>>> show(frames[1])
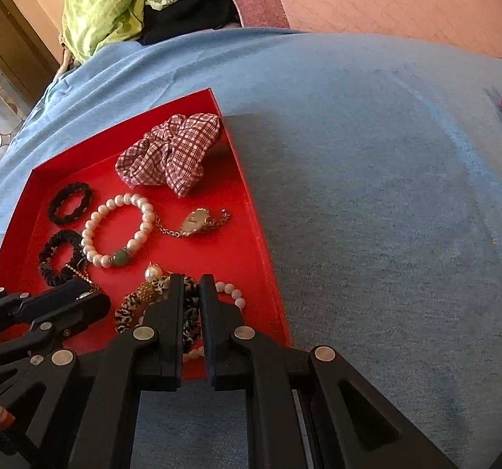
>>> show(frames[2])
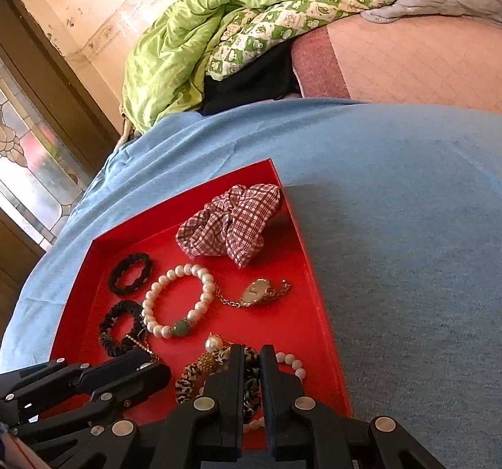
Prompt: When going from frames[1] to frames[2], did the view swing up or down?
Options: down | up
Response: up

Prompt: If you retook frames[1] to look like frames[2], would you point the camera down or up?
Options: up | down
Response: up

